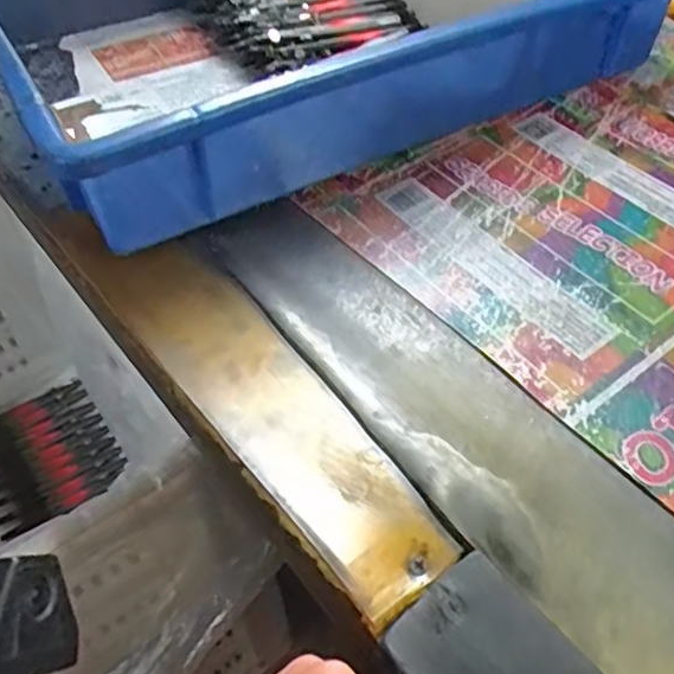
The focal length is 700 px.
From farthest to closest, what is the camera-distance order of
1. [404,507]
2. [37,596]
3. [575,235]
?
[575,235] → [404,507] → [37,596]

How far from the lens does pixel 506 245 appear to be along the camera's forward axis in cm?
36.9

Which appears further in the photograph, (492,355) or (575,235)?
(575,235)

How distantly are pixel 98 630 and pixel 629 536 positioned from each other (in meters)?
0.399

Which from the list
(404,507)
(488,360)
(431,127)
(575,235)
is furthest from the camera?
(431,127)

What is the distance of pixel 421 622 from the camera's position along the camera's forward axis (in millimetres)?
241

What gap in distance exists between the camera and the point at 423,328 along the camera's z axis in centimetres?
33.4

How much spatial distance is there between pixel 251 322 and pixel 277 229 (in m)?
0.063

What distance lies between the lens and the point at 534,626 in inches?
9.40

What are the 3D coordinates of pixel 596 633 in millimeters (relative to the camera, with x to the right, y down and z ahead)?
(89, 101, 244)

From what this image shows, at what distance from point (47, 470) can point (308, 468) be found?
0.491 m

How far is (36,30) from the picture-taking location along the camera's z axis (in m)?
0.457

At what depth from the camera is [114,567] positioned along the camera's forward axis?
0.483m

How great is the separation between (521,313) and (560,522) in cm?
10.8

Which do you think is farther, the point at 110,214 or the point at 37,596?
the point at 110,214

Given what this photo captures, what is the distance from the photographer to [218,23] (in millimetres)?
509

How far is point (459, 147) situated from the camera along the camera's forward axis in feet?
1.394

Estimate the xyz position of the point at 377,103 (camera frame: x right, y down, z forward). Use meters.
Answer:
(0.022, -0.130, 0.381)

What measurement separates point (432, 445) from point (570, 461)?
2.25 inches

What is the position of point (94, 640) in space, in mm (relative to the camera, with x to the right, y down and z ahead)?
(-172, 214, 519)

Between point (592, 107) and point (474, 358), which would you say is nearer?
point (474, 358)

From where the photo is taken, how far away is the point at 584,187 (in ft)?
1.313

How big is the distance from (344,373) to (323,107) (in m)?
0.142
